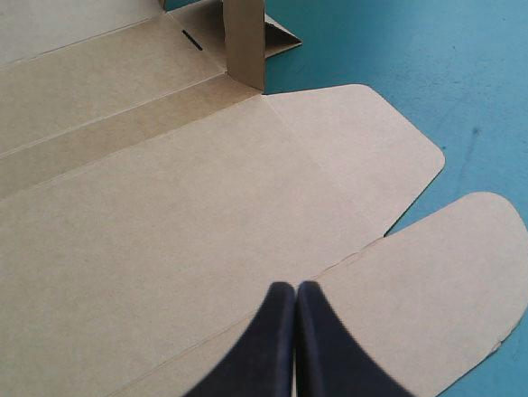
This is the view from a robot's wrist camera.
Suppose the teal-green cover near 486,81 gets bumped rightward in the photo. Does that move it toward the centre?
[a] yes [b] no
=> b
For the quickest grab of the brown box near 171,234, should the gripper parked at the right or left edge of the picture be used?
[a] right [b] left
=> b
